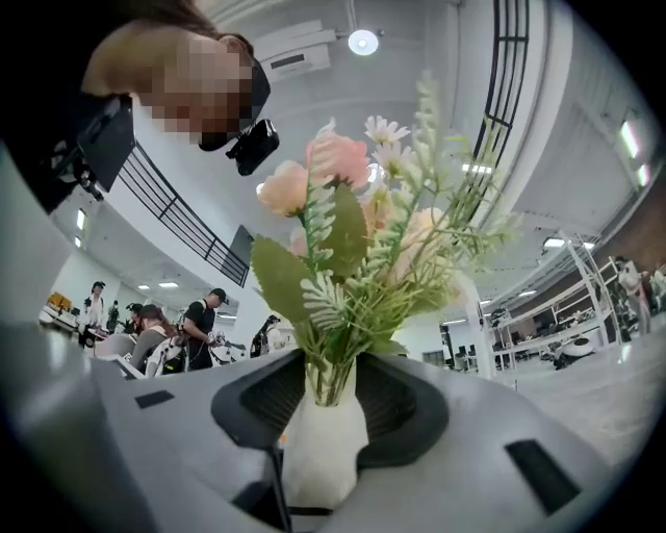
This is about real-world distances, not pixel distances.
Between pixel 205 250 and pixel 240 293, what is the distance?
161.5cm

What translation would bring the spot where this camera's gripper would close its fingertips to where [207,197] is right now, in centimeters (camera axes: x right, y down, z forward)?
(-353.7, -215.5, 339.1)

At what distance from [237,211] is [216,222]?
3.274ft

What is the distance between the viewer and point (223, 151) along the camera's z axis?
11.106ft

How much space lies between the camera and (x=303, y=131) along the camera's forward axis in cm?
338.9

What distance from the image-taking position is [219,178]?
374.5 centimetres

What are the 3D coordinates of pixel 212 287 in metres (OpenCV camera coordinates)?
(-3.126, 0.425, 3.494)

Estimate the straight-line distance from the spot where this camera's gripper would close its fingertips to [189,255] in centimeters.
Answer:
436.3

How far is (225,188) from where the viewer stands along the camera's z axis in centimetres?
403.5

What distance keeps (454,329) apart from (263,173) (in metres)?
10.124

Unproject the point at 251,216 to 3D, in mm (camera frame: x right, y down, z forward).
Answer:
(-2993, -2036, 5200)

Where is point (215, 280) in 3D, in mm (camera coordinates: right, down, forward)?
(-3084, 239, 3576)

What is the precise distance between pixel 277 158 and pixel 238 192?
1700 millimetres

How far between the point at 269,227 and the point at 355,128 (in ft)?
15.418

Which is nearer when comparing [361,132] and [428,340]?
[361,132]

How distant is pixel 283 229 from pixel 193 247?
385.5 cm

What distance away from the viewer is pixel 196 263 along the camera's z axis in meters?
3.055

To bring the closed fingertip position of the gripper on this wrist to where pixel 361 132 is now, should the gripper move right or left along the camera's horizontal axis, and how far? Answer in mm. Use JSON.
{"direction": "right", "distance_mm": 756}

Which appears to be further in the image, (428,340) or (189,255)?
(428,340)

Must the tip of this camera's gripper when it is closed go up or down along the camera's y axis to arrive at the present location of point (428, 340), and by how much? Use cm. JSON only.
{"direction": "down", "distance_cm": 252.3}

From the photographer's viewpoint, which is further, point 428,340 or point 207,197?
point 428,340

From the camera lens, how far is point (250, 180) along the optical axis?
4.580 metres

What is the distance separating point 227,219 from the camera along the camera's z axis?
430.1cm

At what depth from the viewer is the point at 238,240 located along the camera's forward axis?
5004 millimetres

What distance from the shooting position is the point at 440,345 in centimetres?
480.7
